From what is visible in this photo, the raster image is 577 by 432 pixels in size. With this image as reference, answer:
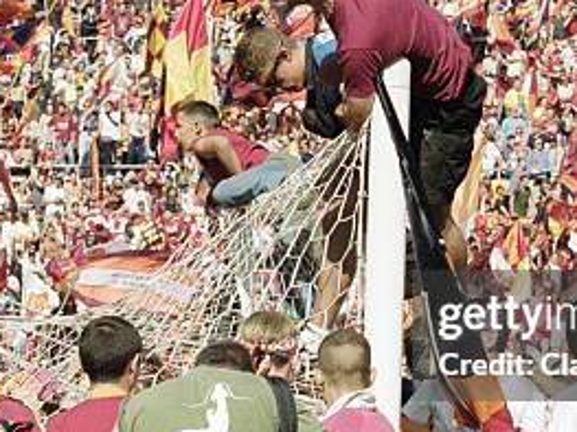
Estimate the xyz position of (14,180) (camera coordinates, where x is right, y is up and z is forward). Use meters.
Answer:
(-2.20, 0.28, 20.50)

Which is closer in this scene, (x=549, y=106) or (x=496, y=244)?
(x=496, y=244)

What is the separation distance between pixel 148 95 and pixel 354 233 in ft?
47.2

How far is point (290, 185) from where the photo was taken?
791 cm

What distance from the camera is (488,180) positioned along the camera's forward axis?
19.8 metres

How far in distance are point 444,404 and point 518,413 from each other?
0.41 m

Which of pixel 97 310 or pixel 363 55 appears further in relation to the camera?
pixel 97 310

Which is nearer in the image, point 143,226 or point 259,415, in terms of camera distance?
point 259,415

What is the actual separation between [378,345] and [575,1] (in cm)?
1720

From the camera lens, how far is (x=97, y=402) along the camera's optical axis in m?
6.49

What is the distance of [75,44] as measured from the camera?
77.4 feet

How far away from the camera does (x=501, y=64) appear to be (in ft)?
72.8

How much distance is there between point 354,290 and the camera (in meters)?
7.65

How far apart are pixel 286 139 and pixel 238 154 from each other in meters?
10.9

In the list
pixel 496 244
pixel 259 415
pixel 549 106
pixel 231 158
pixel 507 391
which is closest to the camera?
pixel 259 415

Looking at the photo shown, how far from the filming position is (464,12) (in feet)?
75.2

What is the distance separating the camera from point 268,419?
5908 mm

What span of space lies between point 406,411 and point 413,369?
0.34m

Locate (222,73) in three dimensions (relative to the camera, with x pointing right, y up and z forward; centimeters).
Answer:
(-57, 123, 2200)

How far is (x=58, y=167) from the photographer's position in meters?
20.9

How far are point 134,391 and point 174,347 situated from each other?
0.74 meters

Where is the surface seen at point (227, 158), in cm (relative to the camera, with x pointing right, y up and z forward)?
(-22, 21, 929)

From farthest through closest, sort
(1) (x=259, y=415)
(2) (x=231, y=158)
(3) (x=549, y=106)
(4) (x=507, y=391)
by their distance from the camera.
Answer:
(3) (x=549, y=106) > (2) (x=231, y=158) > (4) (x=507, y=391) > (1) (x=259, y=415)
